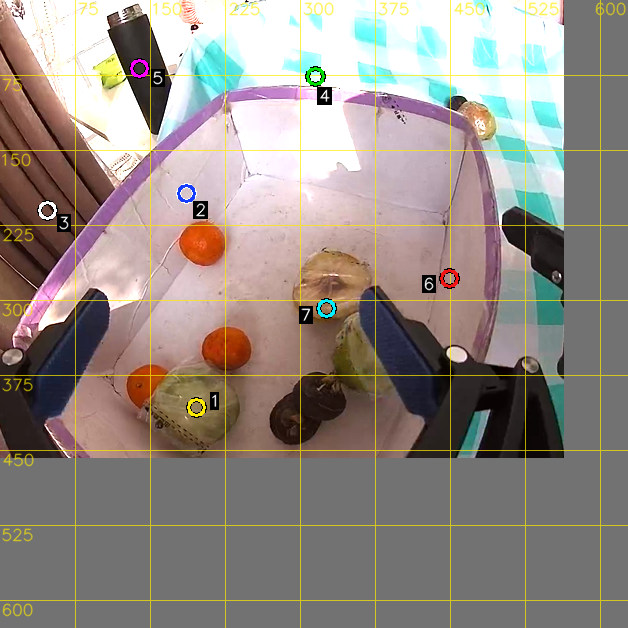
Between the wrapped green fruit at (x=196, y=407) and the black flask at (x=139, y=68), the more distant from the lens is the black flask.
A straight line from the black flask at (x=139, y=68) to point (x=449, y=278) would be 46.5 centimetres long.
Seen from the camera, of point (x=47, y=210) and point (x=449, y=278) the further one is point (x=47, y=210).
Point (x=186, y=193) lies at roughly 28.7 centimetres from the camera.
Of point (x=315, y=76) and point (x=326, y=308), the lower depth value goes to point (x=326, y=308).
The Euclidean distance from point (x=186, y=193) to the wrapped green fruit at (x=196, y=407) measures 19.6 centimetres.
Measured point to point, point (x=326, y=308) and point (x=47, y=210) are 71.1 centimetres apart.
